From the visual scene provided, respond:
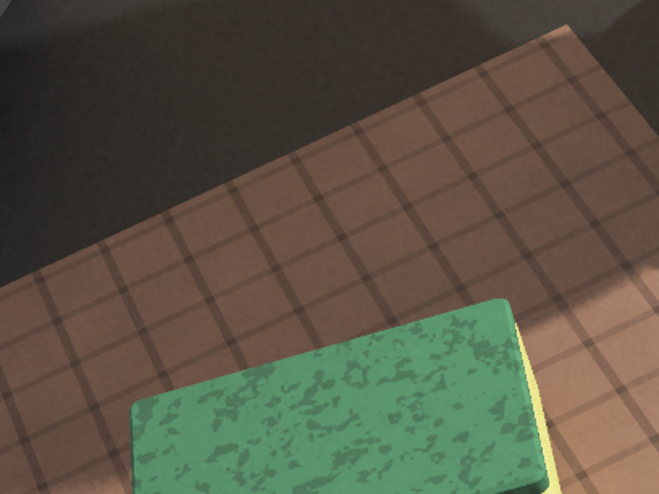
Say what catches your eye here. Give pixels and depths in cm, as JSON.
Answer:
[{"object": "sponge", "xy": [344, 483], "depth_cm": 54.6}]

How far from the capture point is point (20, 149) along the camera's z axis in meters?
0.726

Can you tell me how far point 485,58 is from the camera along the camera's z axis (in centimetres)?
69.4

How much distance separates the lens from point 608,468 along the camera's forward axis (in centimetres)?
56.8

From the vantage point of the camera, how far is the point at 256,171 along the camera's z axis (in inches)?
26.99

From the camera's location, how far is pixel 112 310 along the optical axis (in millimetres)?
660

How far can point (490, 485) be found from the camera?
1.750 ft
